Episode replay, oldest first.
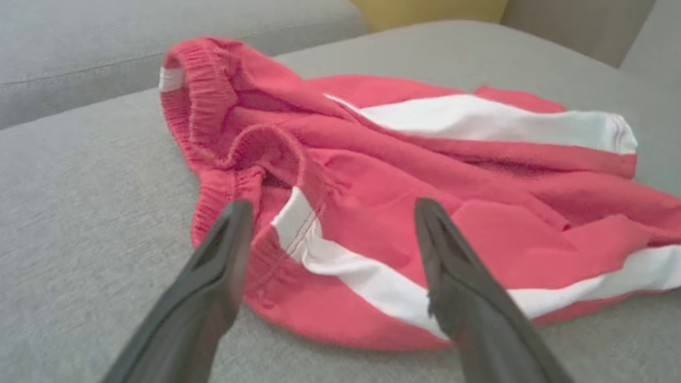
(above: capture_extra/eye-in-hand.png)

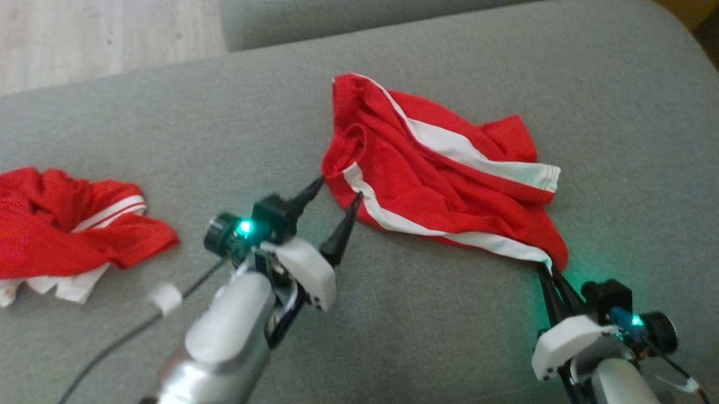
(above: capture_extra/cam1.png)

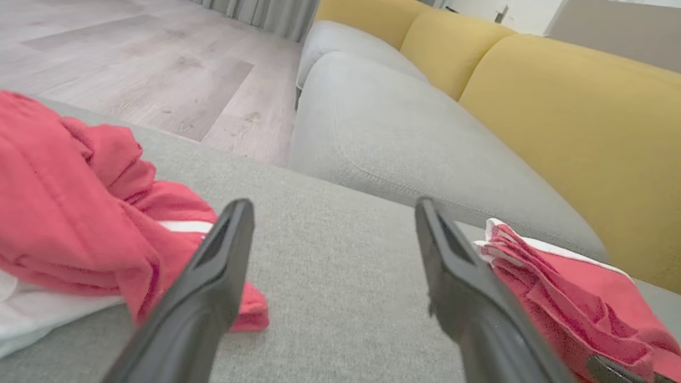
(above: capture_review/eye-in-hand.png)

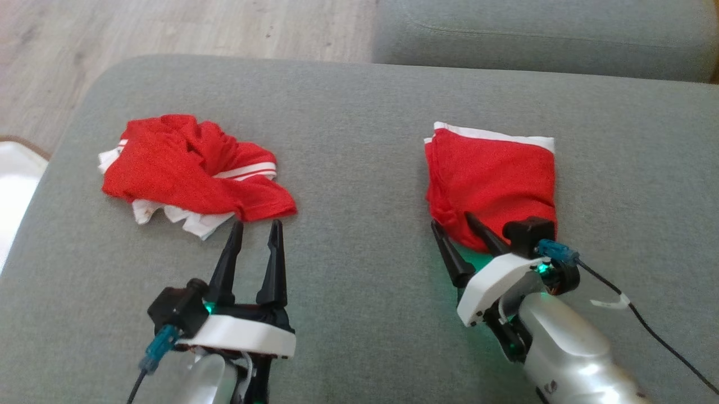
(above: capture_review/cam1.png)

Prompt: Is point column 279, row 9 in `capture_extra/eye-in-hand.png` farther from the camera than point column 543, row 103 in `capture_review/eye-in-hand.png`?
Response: No

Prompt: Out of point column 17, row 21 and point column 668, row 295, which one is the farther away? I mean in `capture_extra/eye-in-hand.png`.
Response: point column 17, row 21

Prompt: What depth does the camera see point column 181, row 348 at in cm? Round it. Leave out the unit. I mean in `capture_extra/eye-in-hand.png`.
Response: 7

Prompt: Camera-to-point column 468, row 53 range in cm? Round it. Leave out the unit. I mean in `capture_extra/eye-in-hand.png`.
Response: 43

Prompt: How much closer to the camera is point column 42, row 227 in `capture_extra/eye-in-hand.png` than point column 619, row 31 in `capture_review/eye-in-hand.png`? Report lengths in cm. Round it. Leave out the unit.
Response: 119

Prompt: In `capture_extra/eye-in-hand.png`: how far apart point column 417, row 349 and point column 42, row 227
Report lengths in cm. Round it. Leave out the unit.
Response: 18

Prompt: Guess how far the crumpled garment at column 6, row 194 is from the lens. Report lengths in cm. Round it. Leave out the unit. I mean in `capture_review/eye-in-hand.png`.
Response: 15

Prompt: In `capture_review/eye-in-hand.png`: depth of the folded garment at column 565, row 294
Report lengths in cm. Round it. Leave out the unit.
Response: 27

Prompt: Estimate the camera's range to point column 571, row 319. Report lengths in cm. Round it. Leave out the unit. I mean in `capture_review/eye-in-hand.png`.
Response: 26

